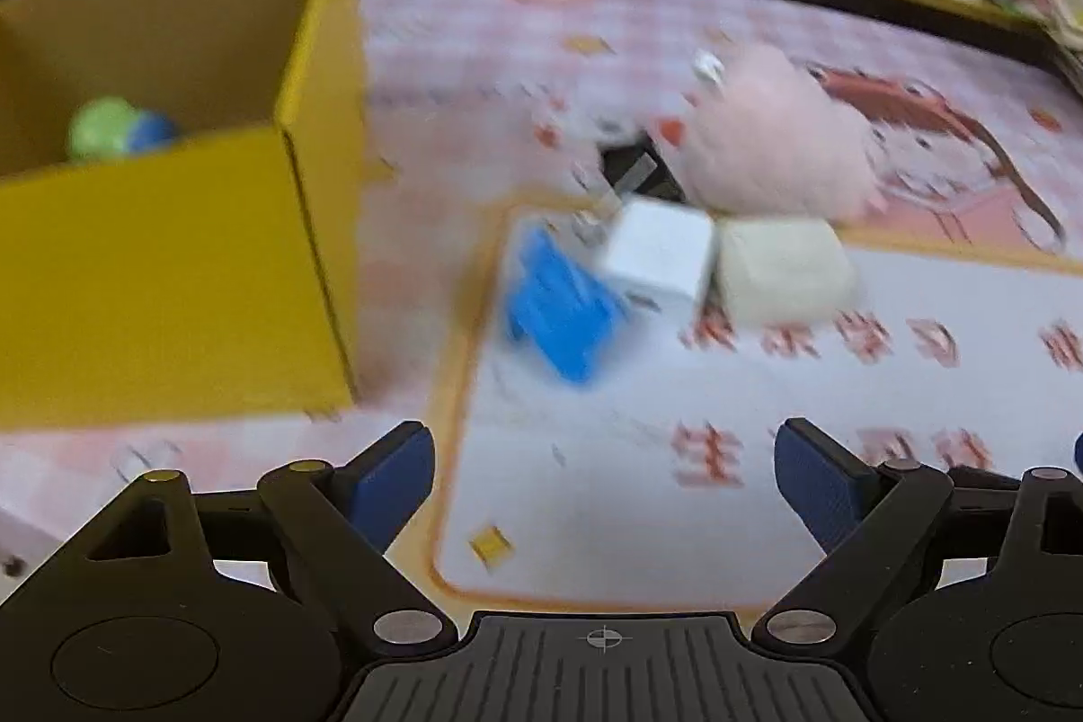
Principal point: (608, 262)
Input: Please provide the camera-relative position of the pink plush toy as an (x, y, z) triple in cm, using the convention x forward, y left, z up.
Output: (29.4, -7.6, 5.4)
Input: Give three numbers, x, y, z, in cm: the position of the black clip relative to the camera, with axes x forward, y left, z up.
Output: (30.3, -1.3, 4.2)
